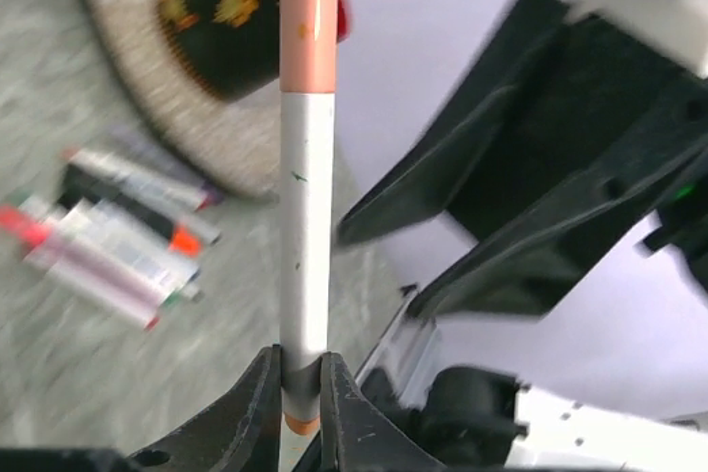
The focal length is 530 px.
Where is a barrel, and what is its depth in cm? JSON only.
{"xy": [308, 214], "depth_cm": 12.6}
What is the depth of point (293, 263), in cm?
13.2
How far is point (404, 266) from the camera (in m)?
0.718
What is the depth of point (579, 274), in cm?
20.7
